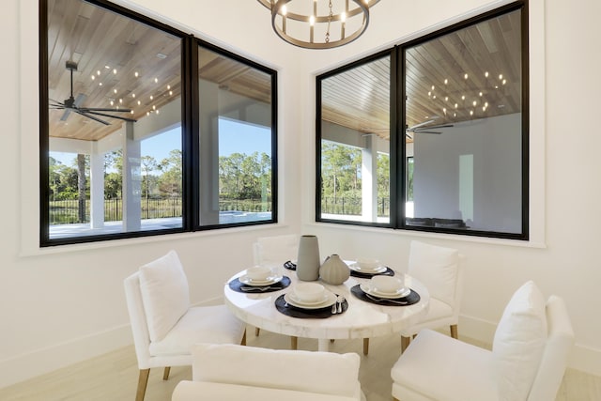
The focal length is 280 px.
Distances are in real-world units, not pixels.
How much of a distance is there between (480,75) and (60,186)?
11.9 feet

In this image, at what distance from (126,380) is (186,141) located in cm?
205

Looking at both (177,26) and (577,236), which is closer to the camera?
(577,236)

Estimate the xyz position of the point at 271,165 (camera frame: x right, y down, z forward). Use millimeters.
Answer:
(-376, -456, 3713)

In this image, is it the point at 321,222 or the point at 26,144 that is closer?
the point at 26,144

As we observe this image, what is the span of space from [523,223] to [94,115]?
3620 mm

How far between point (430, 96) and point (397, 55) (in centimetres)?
57

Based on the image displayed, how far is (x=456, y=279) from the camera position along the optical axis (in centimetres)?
201

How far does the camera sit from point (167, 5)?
260 cm

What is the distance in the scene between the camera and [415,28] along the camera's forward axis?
9.24 ft

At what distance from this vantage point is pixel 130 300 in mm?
1513

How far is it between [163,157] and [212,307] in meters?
1.57

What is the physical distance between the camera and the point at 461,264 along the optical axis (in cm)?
203

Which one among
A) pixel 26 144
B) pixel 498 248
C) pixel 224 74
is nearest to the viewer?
pixel 26 144

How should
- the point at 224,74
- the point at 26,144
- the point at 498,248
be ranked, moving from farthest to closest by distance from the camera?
1. the point at 224,74
2. the point at 498,248
3. the point at 26,144

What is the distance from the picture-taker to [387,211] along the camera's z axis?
3.19 m

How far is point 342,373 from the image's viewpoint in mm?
684

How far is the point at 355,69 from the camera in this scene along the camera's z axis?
3.49m

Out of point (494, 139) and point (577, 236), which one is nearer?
point (577, 236)

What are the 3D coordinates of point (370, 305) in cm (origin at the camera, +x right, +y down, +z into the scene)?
(34, 51, 137)

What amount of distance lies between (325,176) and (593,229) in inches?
102

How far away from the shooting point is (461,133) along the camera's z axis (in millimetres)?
2742

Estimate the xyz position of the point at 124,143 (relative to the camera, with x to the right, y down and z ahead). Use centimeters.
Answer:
(-157, -51, 251)
